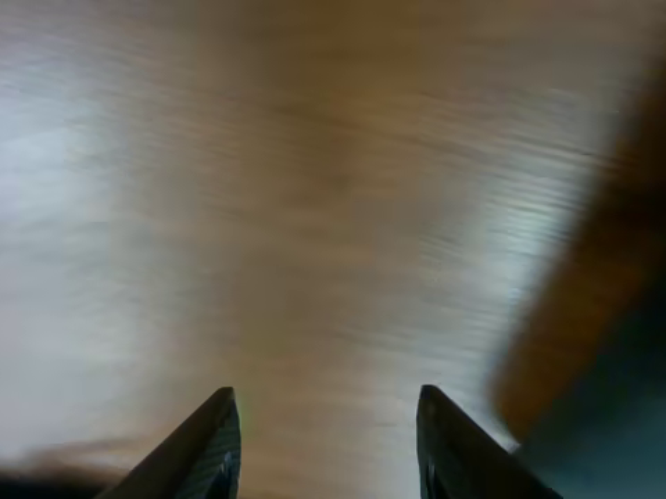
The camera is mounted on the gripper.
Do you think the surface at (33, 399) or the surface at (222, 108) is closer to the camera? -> The surface at (222, 108).
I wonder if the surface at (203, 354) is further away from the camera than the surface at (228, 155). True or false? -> True.
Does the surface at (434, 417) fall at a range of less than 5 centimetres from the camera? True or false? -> False.
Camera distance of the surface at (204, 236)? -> 12.3 centimetres.
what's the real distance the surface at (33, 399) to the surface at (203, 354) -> 9.8 centimetres.
